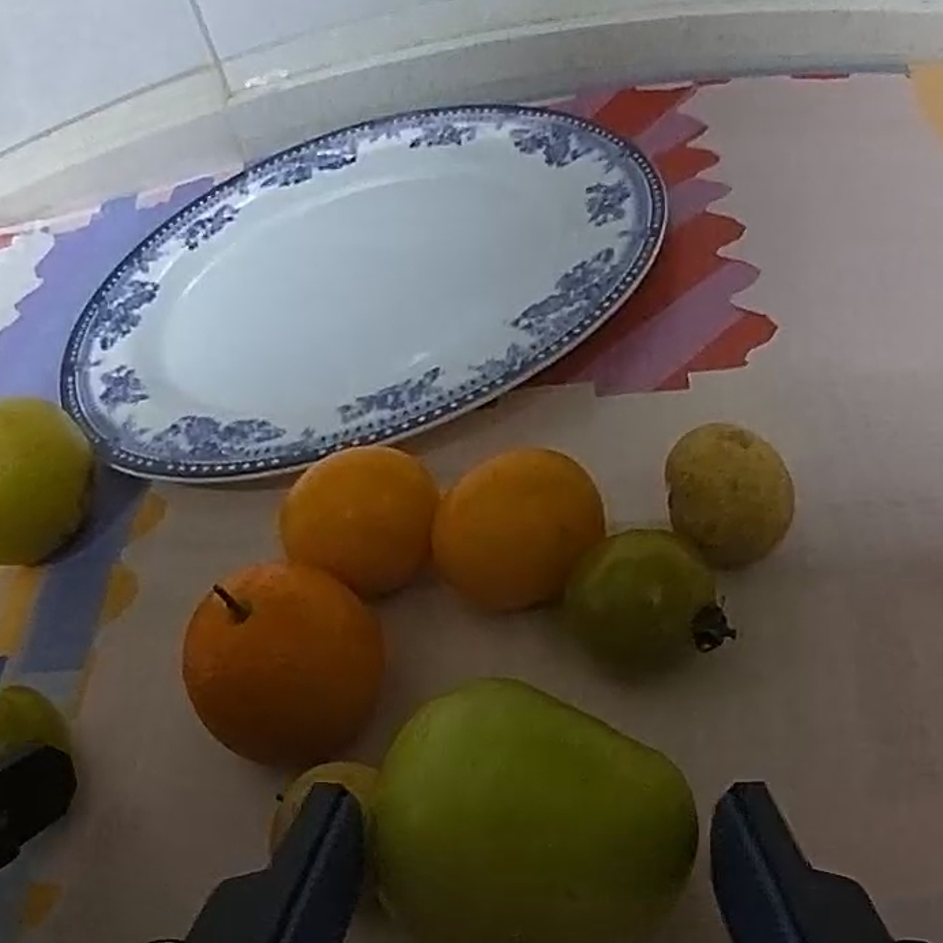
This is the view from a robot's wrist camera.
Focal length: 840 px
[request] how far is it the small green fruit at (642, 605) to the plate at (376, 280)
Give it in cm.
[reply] about 17.5 centimetres
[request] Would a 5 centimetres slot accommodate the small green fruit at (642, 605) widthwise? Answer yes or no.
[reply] yes
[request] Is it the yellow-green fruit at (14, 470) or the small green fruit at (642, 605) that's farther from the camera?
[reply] the yellow-green fruit
